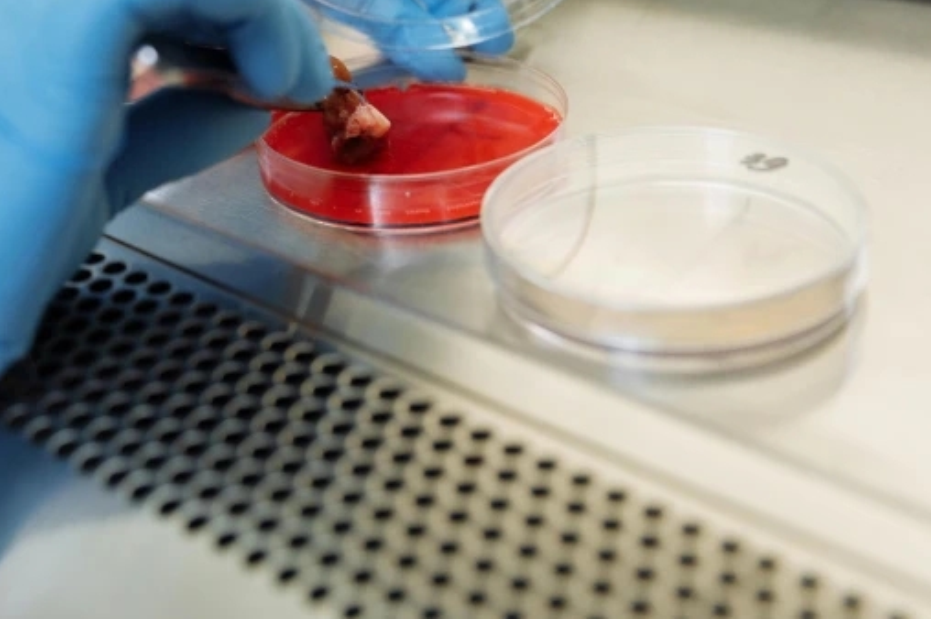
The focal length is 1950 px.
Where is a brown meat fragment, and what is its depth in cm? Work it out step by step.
Pixel: (352, 121)
Edges: (330, 59), (365, 162)
Apparent size = sqrt((365 - 330)**2 + (162 - 59)**2) = 109 px
True size ~ 2.8 cm
Distance = focal length * true size / apparent size = 1950 * 2.8 / 109 = 50.1 cm
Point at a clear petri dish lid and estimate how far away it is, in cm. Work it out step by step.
Pixel: (679, 246)
Edges: (484, 238), (865, 257)
Apparent size = sqrt((865 - 484)**2 + (257 - 238)**2) = 381 px
True size ~ 9.3 cm
Distance = focal length * true size / apparent size = 1950 * 9.3 / 381 = 47.6 cm
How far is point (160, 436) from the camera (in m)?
0.443
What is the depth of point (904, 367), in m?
0.441
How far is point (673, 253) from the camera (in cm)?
47.1
